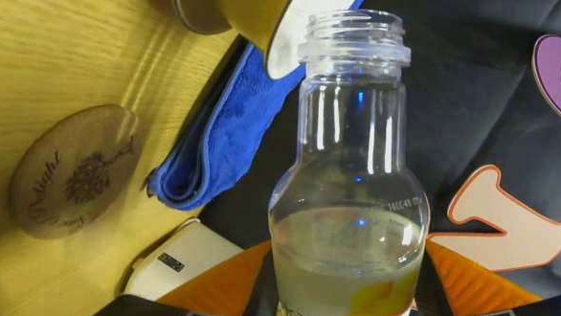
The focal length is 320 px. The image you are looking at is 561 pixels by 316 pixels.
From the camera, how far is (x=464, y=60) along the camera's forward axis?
439 millimetres

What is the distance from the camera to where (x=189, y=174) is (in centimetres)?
26.7

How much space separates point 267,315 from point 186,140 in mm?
191

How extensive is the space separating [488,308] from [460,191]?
45.4 centimetres

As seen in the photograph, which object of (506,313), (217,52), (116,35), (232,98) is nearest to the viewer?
(506,313)

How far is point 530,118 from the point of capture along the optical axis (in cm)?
40.8

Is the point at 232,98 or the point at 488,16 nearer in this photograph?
the point at 232,98

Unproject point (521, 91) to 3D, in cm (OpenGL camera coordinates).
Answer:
(42.5, 12.1, -40.7)

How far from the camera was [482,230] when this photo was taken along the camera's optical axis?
0.451 meters

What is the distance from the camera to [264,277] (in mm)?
113

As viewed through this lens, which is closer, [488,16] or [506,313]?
[506,313]

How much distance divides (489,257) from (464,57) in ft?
1.438

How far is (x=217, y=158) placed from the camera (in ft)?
0.956

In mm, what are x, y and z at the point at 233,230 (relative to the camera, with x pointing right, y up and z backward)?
(-94, -156, -565)

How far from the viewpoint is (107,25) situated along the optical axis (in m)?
0.108

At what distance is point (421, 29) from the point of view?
1.484 feet

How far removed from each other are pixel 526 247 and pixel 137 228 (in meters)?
0.650

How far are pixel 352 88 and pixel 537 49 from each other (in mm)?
534

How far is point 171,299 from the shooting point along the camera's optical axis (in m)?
0.092

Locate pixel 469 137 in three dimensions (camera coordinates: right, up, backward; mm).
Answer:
(322, 31, -450)

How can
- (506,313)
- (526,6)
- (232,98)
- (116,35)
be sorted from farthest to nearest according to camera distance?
1. (526,6)
2. (232,98)
3. (116,35)
4. (506,313)

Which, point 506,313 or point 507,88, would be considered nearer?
point 506,313
